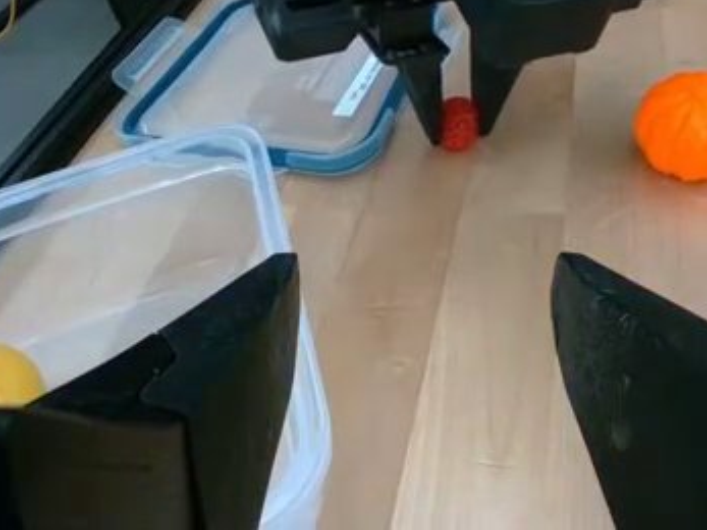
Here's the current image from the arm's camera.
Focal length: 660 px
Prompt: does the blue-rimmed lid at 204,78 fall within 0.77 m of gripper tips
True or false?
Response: true

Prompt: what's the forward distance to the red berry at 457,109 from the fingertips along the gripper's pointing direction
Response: 0.228 m

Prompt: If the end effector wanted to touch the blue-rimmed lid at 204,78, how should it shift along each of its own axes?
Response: left 0.119 m, down 0.035 m, forward 0.323 m

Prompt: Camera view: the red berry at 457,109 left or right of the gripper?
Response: right

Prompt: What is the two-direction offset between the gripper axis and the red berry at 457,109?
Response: right 0.033 m, down 0.030 m

